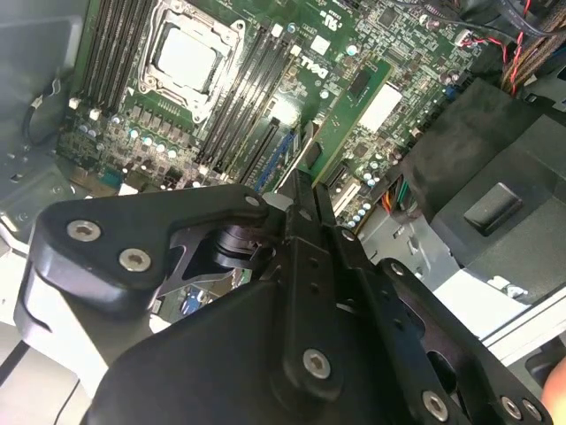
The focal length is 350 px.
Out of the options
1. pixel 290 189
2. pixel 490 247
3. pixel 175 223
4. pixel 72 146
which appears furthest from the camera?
pixel 72 146

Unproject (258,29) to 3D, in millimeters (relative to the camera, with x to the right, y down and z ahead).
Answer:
(-19, -152, 293)

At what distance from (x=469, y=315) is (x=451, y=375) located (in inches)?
7.46

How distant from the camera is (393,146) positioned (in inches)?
13.58

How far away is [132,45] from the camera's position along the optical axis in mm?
306

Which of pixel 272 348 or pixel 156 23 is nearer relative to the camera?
pixel 272 348

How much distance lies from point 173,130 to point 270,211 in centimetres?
25.5

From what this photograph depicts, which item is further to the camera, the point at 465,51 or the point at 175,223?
the point at 465,51

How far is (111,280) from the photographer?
0.224 ft

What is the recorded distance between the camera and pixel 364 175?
0.356 m

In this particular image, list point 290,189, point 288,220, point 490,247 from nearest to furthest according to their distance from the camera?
point 288,220 → point 290,189 → point 490,247

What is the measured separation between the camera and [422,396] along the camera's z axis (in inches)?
2.66

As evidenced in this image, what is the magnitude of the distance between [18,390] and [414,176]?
2035mm

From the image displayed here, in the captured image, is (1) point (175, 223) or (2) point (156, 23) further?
(2) point (156, 23)

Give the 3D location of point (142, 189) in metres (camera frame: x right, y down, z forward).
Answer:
(-0.148, -0.021, 0.372)

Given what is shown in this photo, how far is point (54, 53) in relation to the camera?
0.955 ft

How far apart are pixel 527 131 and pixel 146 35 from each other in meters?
0.303

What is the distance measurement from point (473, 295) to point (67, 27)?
38.4 centimetres

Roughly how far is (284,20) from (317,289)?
271mm

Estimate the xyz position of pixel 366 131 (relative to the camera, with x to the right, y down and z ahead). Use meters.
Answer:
(0.082, -0.076, 0.338)

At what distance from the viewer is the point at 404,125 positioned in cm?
33.3

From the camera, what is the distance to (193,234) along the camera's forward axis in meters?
0.097

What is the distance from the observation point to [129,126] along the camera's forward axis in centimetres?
35.1
